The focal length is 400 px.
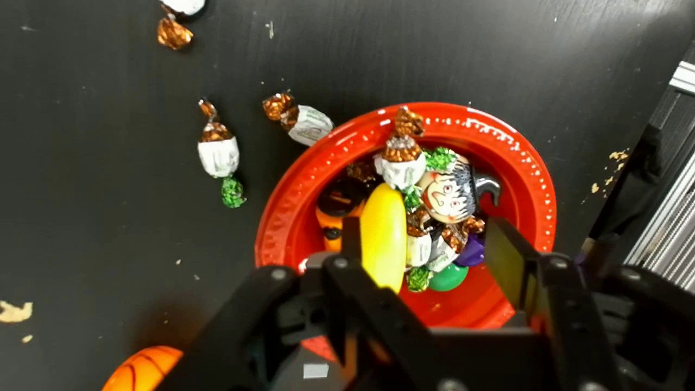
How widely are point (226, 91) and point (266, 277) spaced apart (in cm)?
14.5

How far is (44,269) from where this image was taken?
0.825 feet

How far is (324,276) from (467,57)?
0.178m

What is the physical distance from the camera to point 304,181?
19.4 cm

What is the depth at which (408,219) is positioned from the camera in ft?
0.717

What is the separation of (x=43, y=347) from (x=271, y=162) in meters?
0.209

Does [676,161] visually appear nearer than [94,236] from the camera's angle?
No

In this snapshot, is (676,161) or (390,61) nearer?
(390,61)

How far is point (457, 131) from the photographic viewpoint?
0.193m

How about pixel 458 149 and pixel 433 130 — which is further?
pixel 458 149

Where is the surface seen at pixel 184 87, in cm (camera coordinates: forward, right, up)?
(21.9, -9.1, 6.0)

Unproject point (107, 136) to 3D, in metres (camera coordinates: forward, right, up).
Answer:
(0.223, -0.136, 0.034)

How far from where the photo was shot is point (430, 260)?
23.1cm

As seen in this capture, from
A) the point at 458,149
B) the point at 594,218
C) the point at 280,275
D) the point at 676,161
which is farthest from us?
the point at 676,161

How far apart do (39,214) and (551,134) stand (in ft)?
1.067

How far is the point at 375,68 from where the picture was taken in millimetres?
231

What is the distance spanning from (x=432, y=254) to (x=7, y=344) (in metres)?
0.291

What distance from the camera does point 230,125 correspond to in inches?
9.14

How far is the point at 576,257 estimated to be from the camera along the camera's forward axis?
321mm

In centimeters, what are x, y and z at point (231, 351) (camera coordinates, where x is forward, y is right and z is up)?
(8.7, -2.6, -3.4)

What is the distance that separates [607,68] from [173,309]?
0.332m

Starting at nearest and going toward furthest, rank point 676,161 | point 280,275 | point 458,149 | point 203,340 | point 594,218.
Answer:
point 203,340 < point 280,275 < point 458,149 < point 594,218 < point 676,161

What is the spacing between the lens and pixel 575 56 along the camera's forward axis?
0.248 meters
